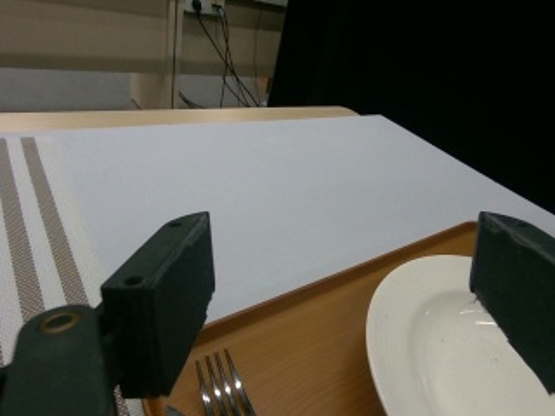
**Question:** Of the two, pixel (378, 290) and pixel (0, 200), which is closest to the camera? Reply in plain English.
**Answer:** Pixel (378, 290), I think.

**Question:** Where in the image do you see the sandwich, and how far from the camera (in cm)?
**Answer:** I can't answer that: there isn't a sandwich in the photo.

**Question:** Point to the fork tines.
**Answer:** (222, 394)

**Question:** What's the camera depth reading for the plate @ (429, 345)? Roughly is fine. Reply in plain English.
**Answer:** It's roughly 25 centimeters from the lens.

